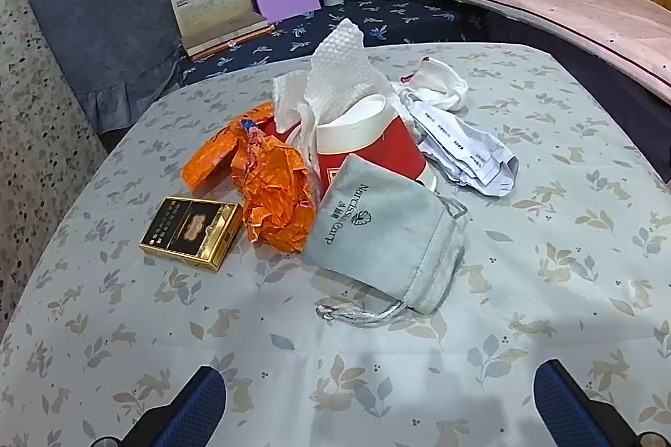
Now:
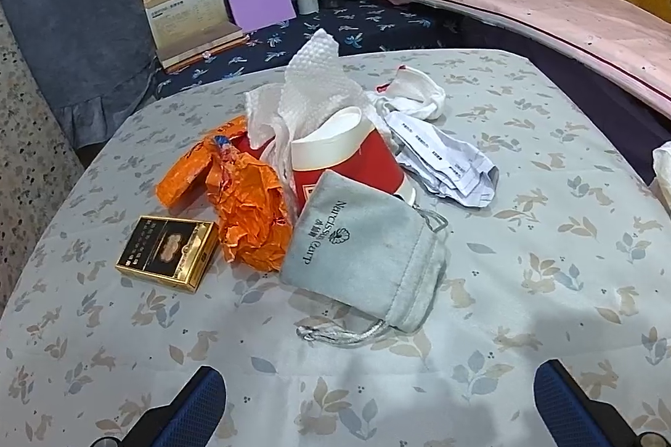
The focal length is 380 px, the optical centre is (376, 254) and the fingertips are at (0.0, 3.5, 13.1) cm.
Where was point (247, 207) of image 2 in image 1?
[272, 189]
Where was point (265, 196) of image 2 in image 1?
[290, 178]
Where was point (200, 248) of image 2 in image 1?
[224, 228]
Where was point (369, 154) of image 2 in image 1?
[392, 140]
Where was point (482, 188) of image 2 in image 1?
[502, 177]
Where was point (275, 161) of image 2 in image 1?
[301, 145]
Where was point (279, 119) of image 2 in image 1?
[305, 105]
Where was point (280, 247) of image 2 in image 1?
[303, 228]
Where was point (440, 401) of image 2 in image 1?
[454, 382]
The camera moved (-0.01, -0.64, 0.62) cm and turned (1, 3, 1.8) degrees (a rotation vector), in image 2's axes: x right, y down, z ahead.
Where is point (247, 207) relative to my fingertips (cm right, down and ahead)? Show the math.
Same point in image 1: (272, 189)
Lens distortion: small
Corrected for the turn = (272, 189) rotated by (-1, -3, -1.8) degrees = (249, 198)
Parallax in y = 198 - 207 = -9 px, too small to triangulate
Depth ≈ 22.7 cm
Right of the camera ≈ -8.1 cm
Down from the camera ≈ -2.9 cm
Offset = (right, down, depth) - fingertips = (-8.1, -2.9, 22.7) - (0.0, 3.5, 13.1) = (-8.1, -6.4, 9.6) cm
Between the fingers? no
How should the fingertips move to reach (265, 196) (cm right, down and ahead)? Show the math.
Same point in image 1: (290, 178)
Lens distortion: small
Corrected for the turn = (290, 178) rotated by (-1, -3, -1.8) degrees = (267, 187)
Parallax in y = 187 - 196 = -9 px, too small to triangulate
Depth ≈ 22.3 cm
Right of the camera ≈ -6.8 cm
Down from the camera ≈ -3.5 cm
Offset = (right, down, depth) - fingertips = (-6.8, -3.5, 22.3) - (0.0, 3.5, 13.1) = (-6.8, -7.0, 9.2) cm
Between the fingers? no
